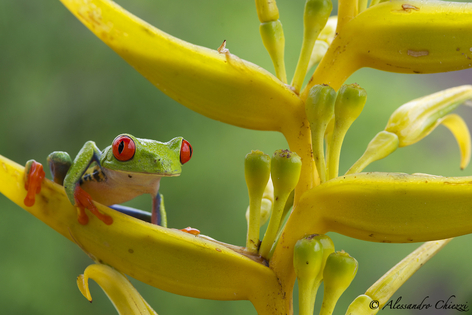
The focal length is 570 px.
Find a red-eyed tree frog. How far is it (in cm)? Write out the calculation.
Location: (112, 173)
Edge pixels: (26, 186), (188, 159)
Span in pixels = √((188 − 26)² + (186 − 159)²) = 164 px
Physical span ≈ 5.4 cm
Depth = focal length × physical span / span in pixels = 570 × 5.4 / 164 = 18.8 cm
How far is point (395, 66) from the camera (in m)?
0.170
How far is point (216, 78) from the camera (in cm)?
16.8
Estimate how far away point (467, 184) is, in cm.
14.5
